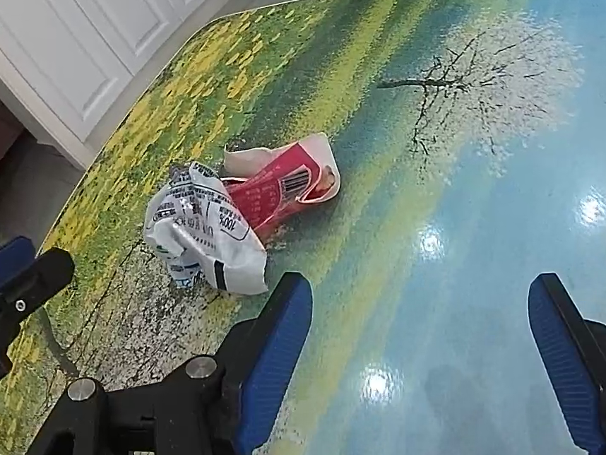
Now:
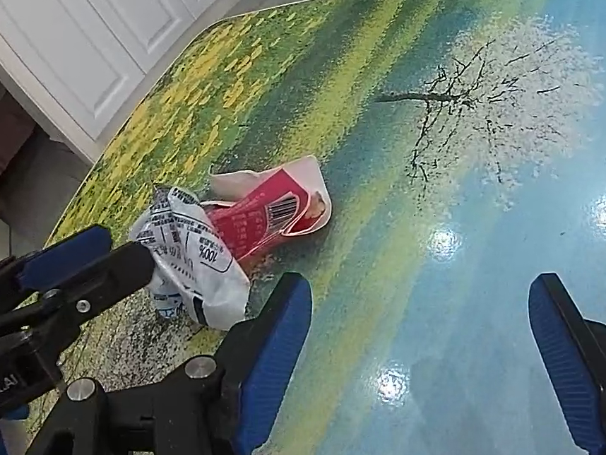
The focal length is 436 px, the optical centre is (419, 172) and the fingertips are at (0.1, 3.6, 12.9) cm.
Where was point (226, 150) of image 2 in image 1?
[233, 135]
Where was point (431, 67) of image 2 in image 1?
[427, 57]
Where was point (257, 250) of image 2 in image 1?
[272, 219]
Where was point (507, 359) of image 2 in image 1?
[502, 335]
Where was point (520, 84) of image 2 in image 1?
[509, 70]
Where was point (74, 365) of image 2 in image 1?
[83, 346]
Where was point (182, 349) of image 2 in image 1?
[197, 318]
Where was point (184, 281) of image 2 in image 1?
[204, 249]
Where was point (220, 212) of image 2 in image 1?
[235, 187]
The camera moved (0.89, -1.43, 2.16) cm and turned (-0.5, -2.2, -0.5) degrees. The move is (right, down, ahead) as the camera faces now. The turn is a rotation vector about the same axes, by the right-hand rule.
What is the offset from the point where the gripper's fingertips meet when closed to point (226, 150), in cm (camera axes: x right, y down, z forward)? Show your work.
In image 1: (233, 135)
Lens distortion: noticeable, but triangulation still works here
With the camera's turn undone = (233, 135) rotated by (0.5, 2.2, 0.5) degrees = (253, 130)
Parallax in x = 253 - 226 = 27 px
Pixels from centre = 253 - 419 = -166 px
Depth = (focal length * move right - pixels from centre * move ahead) / parallax = (436 * 0.89 - (-166) * 2.16) / 27 = (388.04 - (-358.56)) / 27 = 746.6 / 27 = 27.7 cm
Right of the camera ≈ -13.2 cm
Down from the camera ≈ -1.5 cm
From the fingertips = (right, down, depth) - fingertips = (-13.2, -1.5, 27.7) - (0.1, 3.6, 12.9) = (-13.3, -5.1, 14.8) cm
Would the fingertips close on that exact spot? no
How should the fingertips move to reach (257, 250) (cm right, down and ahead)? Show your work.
In image 1: (272, 219)
Lens distortion: small
With the camera's turn undone = (272, 219) rotated by (0.5, 2.2, 0.5) degrees = (290, 213)
Parallax in y = 213 - 250 = -37 px
Pixels from centre = 213 - 172 = 41 px
Depth = (focal length * move down - pixels from centre * move ahead) / parallax = (436 * (-1.43) - 41 * 2.16) / (-37) = (-623.48 - 88.56) / (-37) = -712.04 / (-37) = 19.2 cm
Right of the camera ≈ -7.6 cm
Down from the camera ≈ 3.7 cm
From the fingertips = (right, down, depth) - fingertips = (-7.6, 3.7, 19.2) - (0.1, 3.6, 12.9) = (-7.7, 0.1, 6.3) cm
Would the fingertips close on that exact spot? no
